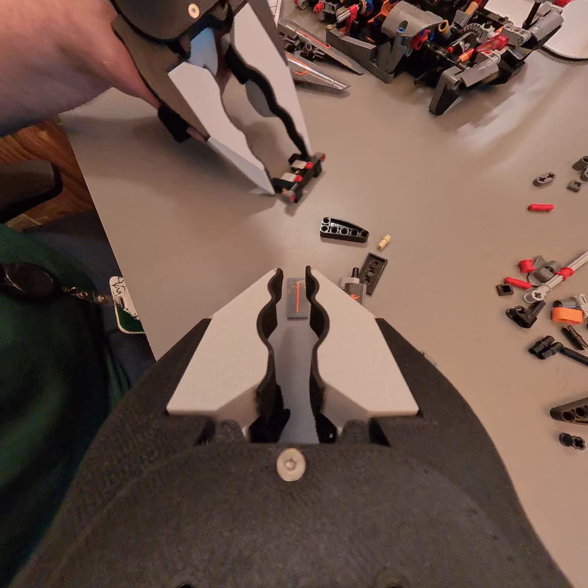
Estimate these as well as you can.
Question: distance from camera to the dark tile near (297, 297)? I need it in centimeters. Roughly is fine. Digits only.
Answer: 19

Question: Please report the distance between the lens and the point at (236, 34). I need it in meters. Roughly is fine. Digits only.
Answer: 0.17

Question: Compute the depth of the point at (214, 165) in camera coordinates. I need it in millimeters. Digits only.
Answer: 244

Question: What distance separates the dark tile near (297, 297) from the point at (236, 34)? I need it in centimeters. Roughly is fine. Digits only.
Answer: 19

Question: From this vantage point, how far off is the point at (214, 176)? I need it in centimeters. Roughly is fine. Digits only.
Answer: 24

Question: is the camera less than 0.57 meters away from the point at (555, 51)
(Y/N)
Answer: Y

